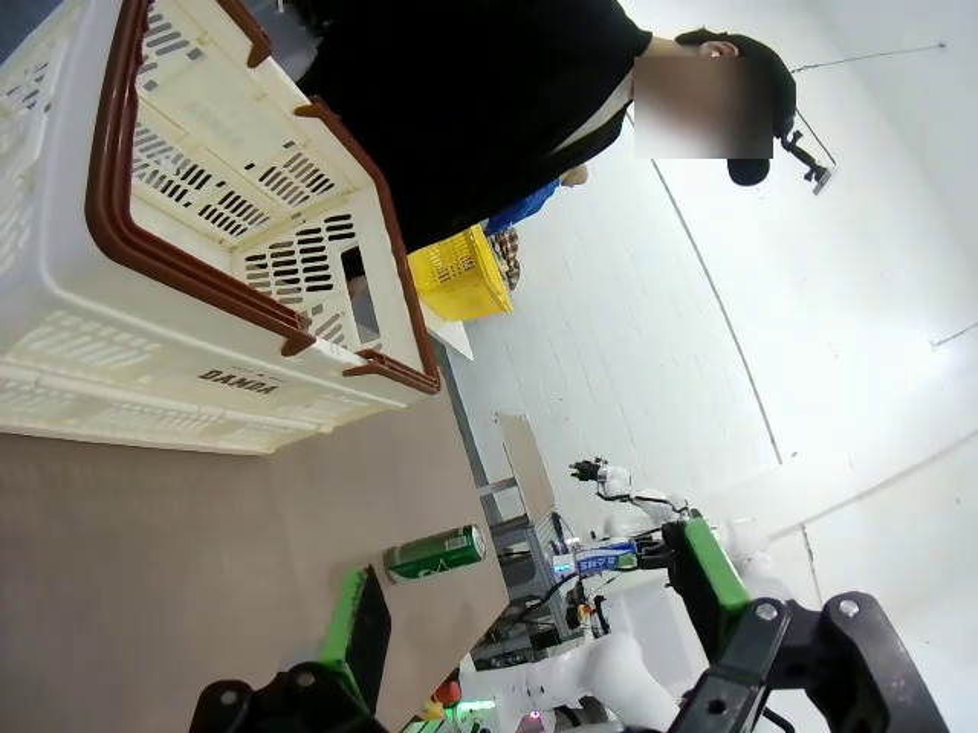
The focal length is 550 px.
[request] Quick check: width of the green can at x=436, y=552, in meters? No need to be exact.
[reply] That'd be about 0.05 m.
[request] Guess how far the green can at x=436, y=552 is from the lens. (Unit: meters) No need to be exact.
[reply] Looks like 0.69 m.
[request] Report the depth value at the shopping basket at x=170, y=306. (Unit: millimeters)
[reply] I'd estimate 198 mm.
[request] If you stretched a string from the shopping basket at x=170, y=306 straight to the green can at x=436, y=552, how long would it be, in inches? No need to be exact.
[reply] 22 in
